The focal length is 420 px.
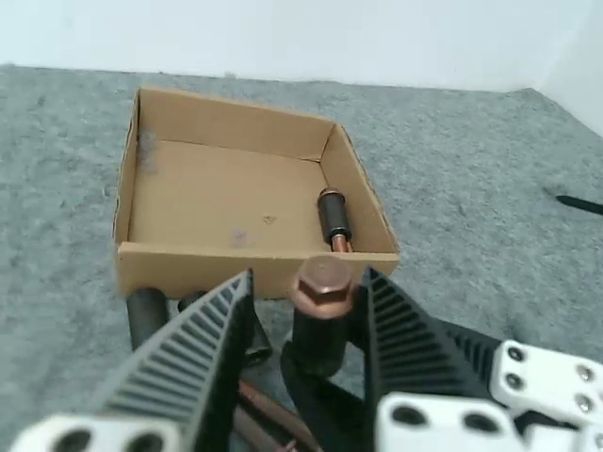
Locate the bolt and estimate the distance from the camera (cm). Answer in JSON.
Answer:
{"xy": [325, 283], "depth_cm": 11.3}

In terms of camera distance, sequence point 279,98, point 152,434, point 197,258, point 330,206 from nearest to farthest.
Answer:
point 152,434 < point 197,258 < point 330,206 < point 279,98

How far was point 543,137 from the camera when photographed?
1.765 ft

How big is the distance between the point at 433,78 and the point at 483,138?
0.13m

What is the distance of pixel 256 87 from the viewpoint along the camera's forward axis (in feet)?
1.51

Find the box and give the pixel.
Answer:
[236, 268]

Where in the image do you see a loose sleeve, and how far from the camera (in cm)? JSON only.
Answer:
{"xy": [146, 319], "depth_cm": 20.4}

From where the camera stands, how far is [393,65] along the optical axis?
1.747 feet

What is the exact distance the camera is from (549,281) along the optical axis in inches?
13.60

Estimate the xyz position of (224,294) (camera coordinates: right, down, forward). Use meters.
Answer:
(-0.021, 0.018, 0.118)

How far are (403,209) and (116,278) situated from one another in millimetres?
237

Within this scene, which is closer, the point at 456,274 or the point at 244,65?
the point at 456,274

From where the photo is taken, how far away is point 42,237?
0.786 feet

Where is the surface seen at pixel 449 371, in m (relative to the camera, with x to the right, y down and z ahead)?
(0.029, 0.028, 0.083)

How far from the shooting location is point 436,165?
432 mm

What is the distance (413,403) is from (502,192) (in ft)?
1.31

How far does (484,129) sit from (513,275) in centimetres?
24.1

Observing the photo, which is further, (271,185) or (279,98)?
(279,98)

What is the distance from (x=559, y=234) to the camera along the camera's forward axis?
397 millimetres

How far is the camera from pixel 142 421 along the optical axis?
0.07m
